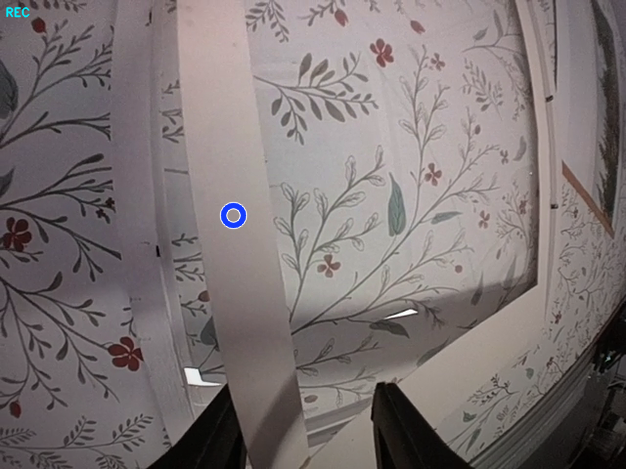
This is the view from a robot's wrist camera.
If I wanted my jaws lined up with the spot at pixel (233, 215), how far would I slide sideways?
left: 1.9 centimetres

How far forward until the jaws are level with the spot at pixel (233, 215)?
1.3 centimetres

